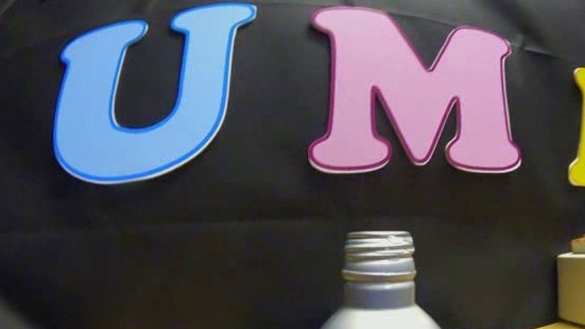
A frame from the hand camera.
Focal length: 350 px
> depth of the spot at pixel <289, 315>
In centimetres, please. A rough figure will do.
39cm
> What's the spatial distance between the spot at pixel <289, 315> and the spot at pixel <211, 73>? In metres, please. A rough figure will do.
0.37m
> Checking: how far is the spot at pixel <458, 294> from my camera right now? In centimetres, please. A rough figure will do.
41cm
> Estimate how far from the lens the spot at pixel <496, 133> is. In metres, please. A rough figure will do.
0.43m
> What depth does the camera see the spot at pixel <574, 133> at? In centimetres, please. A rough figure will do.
45cm
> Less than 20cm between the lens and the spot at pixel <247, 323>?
No
